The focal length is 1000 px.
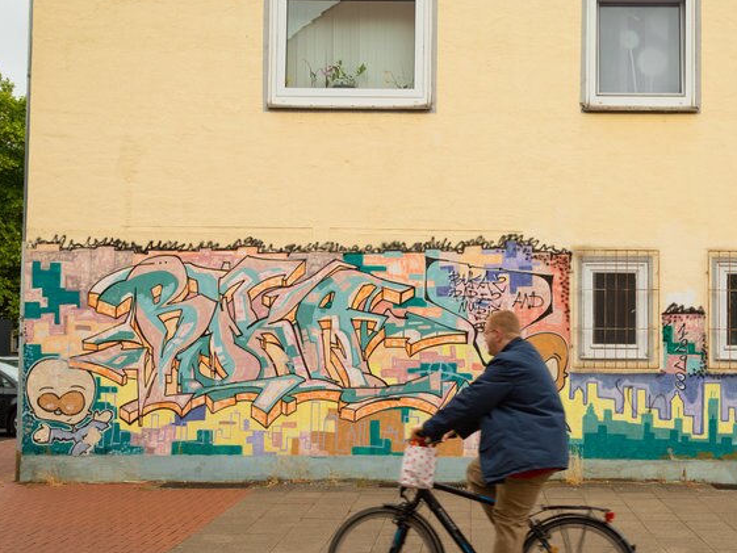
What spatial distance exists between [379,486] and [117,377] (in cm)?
320

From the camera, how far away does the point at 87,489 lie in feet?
36.9

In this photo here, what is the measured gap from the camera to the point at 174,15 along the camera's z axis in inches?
469

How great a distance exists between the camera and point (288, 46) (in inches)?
473

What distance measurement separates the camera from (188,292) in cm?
1161

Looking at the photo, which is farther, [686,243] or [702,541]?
[686,243]

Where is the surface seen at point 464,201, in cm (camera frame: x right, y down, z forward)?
(109, -85, 1139)

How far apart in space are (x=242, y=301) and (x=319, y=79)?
9.10 feet

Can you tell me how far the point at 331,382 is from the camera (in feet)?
37.2

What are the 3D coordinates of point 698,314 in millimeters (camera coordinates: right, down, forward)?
(3721, 428, 11023)

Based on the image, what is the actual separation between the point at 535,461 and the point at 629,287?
6.30 m

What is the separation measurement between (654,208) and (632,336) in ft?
4.90

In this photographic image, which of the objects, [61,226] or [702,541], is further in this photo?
[61,226]

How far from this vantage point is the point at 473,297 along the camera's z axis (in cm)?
1122

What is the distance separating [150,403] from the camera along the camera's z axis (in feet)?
37.9

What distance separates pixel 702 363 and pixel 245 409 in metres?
5.17

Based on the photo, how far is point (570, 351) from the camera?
11076 millimetres

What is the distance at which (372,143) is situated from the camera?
455 inches

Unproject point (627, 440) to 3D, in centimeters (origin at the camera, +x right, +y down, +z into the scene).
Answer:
(289, 184, 1095)

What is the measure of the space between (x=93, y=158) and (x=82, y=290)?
152 centimetres

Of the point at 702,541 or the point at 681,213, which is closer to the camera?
the point at 702,541
